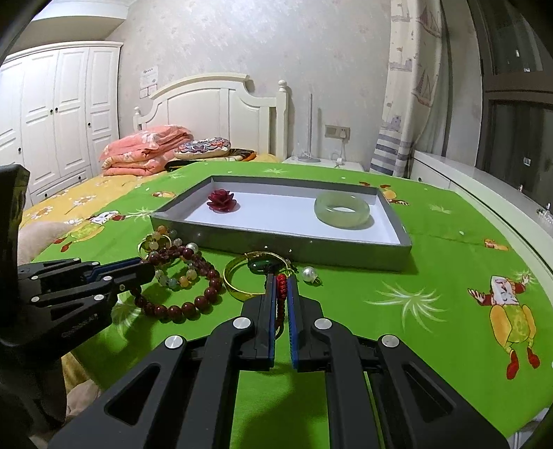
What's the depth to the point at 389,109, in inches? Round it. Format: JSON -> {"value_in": 37}
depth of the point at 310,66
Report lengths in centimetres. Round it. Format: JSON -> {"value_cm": 116}
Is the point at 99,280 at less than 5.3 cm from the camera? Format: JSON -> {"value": false}
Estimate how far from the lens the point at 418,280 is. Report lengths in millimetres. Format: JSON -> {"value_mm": 175}
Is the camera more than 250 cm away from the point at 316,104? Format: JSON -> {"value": false}
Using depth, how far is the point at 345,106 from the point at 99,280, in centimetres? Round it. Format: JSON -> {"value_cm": 150}
